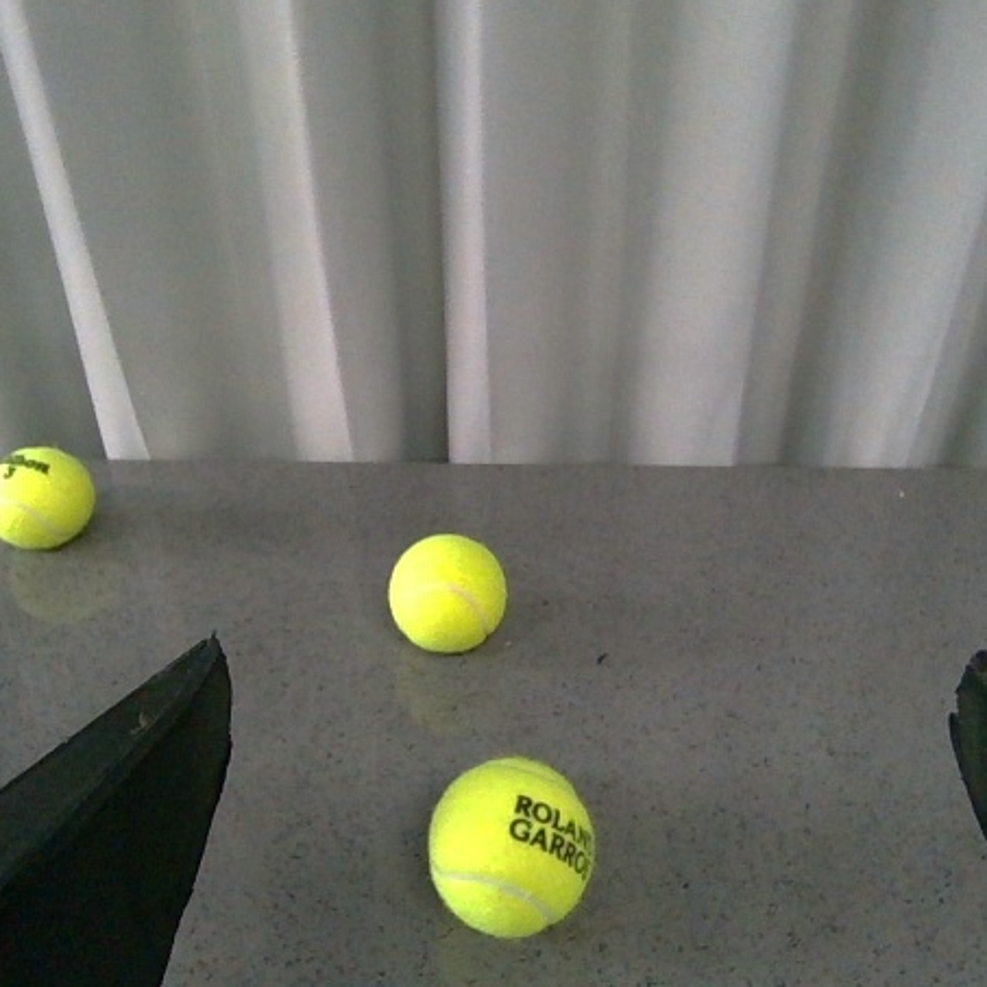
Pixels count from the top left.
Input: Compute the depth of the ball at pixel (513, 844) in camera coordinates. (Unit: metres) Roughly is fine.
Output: Roughly 0.33 m from the viewpoint.
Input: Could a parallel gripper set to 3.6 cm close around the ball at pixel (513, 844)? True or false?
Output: False
